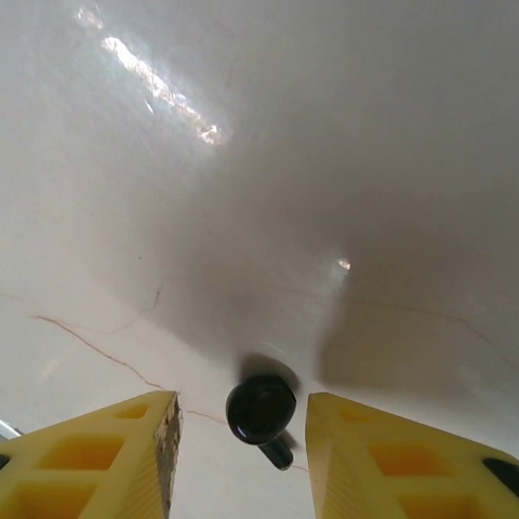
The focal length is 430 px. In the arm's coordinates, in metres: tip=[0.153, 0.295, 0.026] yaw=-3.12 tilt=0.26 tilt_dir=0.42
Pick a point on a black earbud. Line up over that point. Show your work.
Black earbud: at (261, 411)
Spot straight below the gripper: (242, 411)
Error right in the image ≈ 0.004 m
Error up in the image ≈ 0.002 m
Image right, in the arm's axes = (cos(yaw), sin(yaw)) = (cos(-3.12), sin(-3.12)) = (-1.000, -0.022)
Image up, in the arm's axes = (-sin(yaw), cos(yaw)) = (0.022, -1.000)
Move = error right × image right + error up × image up = 0.004 × (-1.000, -0.022) + 0.002 × (0.022, -1.000) = (-0.004, -0.002) m
Goal = tip + move = (0.153, 0.295) + (-0.004, -0.002) = (0.149, 0.293) m
Distance to move = √((-0.004)² + (-0.002)²) = 0.004 m
Lined up before the move (within 0.02 m)? 0.004 < 0.02, so yes
